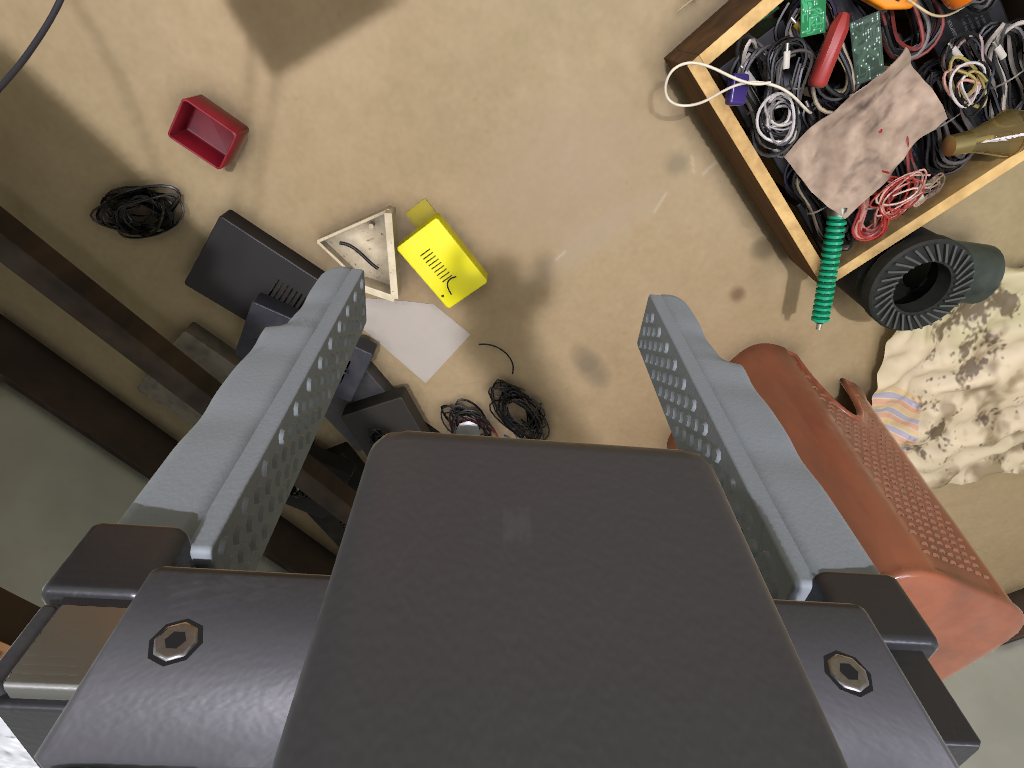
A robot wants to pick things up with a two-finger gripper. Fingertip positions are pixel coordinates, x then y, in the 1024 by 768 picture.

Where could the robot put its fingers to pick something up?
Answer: [[127, 179], [153, 239]]

